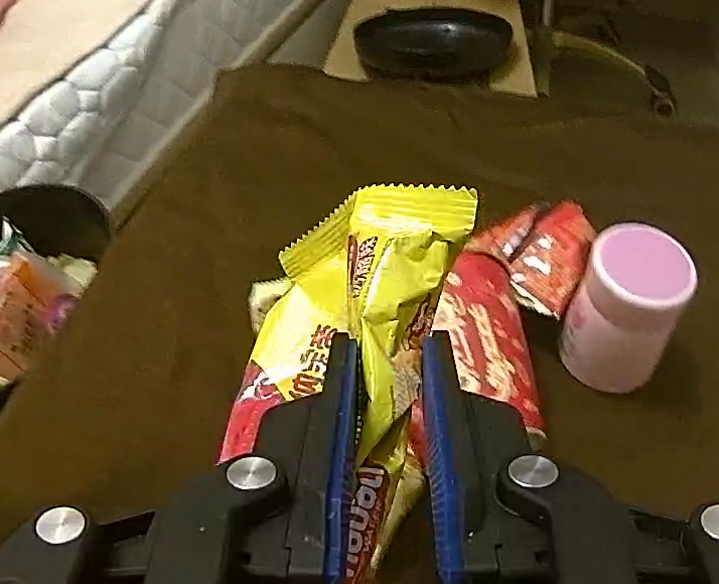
[request] Find the pink jar and give the pixel. Not visible? Then just say absent.
[reply] 631,317
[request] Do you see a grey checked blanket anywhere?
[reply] no
[request] Give a pixel on a red packet, and its distance along the optical axis in cm. Not visible? Then just say absent.
[reply] 486,328, 25 centimetres
